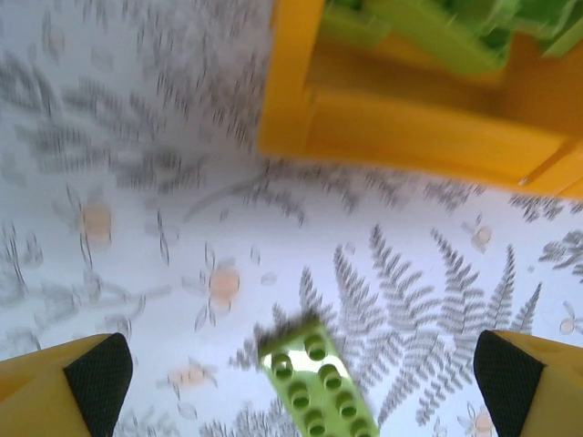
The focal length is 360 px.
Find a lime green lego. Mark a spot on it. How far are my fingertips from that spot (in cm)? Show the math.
Where the fingertips would meet: at (301, 348), depth ~ 9.4 cm
Lime green lego: at (314, 386), depth ~ 15.7 cm
Ahead = object depth - fingertip depth = 15.7 - 9.4 = 6.3 cm
Right of the fingertips ~ 0.7 cm
Down from the fingertips ~ 4.0 cm
Straight-line distance = sqrt(ahead**2 + right**2 + down**2) = sqrt(6.3**2 + 0.7**2 + 4.0**2) = 7.5 cm
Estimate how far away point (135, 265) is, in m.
0.15
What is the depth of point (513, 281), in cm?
17.8
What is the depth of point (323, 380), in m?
0.15
